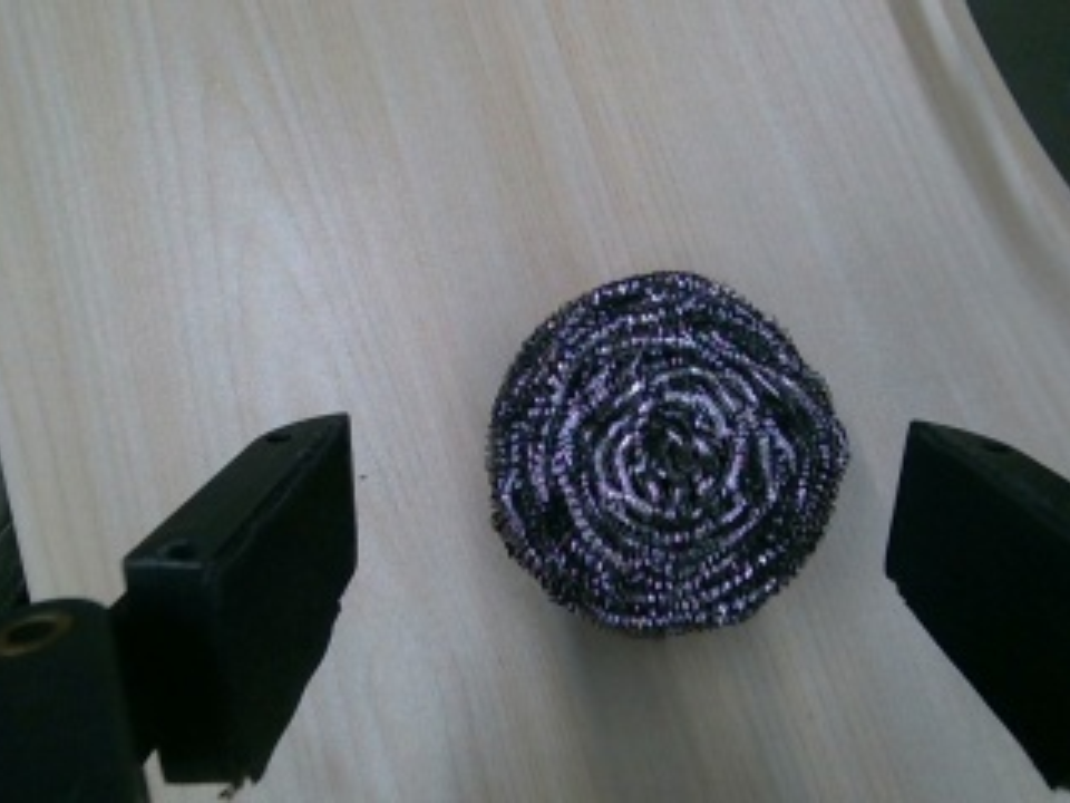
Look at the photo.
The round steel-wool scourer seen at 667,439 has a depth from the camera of 11 cm.
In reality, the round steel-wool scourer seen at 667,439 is 6 cm wide.
